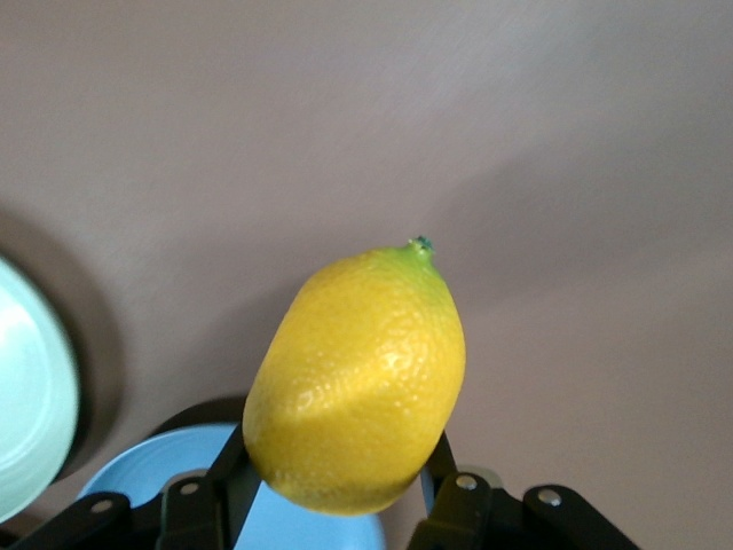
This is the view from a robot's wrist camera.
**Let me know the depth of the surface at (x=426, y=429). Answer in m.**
0.123 m.

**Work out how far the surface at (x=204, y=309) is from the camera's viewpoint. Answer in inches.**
10.6 in.

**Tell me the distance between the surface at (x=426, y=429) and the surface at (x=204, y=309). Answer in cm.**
18.9 cm.

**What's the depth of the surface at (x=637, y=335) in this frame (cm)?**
28.9 cm.

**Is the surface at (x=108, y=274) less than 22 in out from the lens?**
Yes.

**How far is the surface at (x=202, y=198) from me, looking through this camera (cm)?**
25.4 cm.

